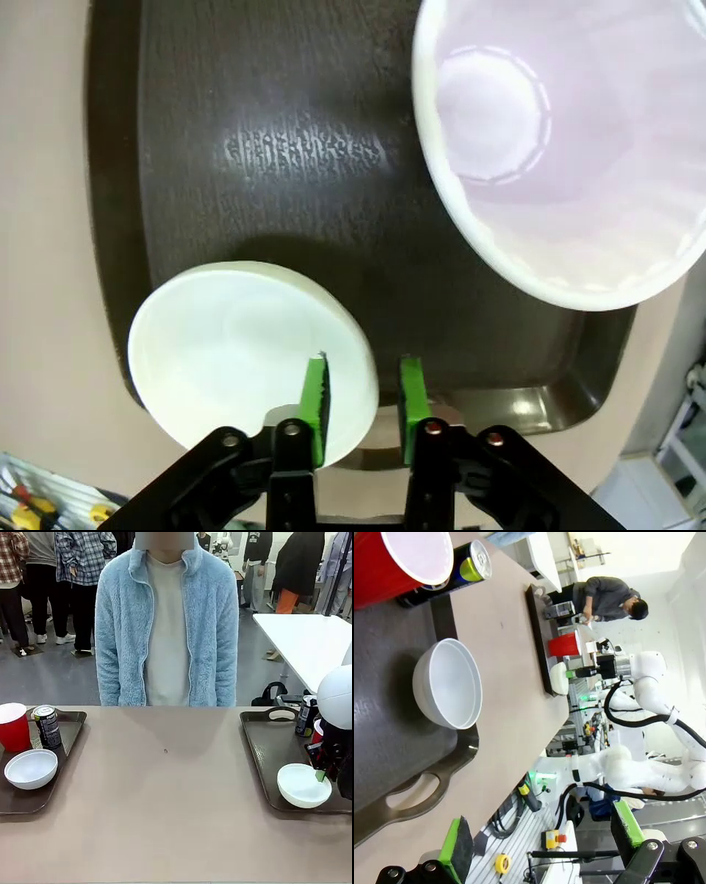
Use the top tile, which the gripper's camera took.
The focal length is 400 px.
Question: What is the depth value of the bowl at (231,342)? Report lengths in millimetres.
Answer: 178 millimetres

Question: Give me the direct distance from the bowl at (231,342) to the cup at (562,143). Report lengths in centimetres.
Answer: 17.7 centimetres

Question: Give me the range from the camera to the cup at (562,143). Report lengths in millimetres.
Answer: 158 millimetres

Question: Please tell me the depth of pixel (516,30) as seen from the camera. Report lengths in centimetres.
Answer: 14.7 centimetres

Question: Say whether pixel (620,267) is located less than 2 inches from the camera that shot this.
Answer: no

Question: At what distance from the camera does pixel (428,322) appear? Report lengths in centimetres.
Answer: 21.1 centimetres

